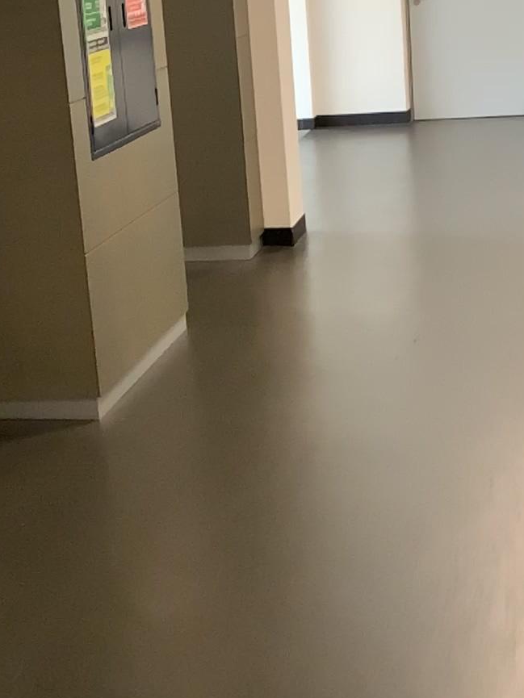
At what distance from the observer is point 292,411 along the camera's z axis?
14.2ft

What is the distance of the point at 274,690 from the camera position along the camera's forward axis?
282 cm

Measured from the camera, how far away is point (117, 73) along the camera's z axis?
4605mm

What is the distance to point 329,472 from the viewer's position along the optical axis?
386 cm

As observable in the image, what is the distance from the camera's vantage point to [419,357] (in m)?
4.76

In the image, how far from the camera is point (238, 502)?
3.71 meters

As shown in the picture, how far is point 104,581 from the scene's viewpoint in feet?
10.8

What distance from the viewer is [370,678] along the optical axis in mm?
2851

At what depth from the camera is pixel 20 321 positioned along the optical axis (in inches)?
169

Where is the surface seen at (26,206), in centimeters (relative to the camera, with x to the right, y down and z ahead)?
(-77, -46, 416)
